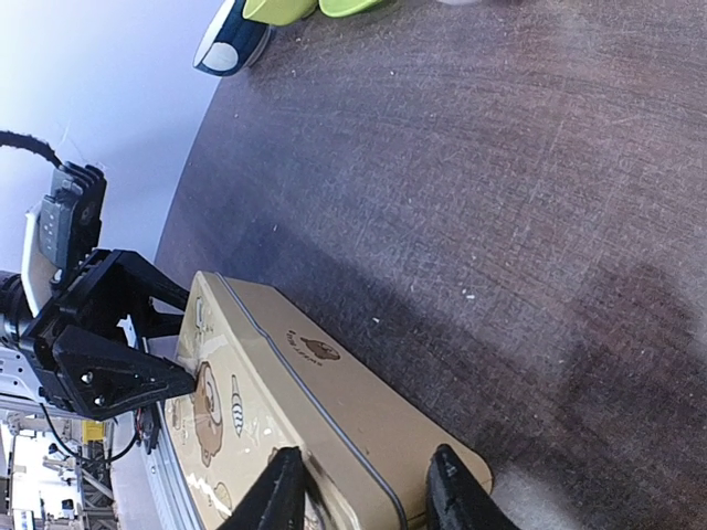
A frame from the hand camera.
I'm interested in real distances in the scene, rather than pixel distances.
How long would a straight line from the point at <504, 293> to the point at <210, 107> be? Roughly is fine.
0.52 m.

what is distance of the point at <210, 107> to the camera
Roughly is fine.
0.50 m.

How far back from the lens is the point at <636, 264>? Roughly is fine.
0.09 m.

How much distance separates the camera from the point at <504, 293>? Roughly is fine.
0.13 m.

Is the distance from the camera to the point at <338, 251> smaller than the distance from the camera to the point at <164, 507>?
Yes.

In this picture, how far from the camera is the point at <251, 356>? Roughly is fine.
0.14 m.

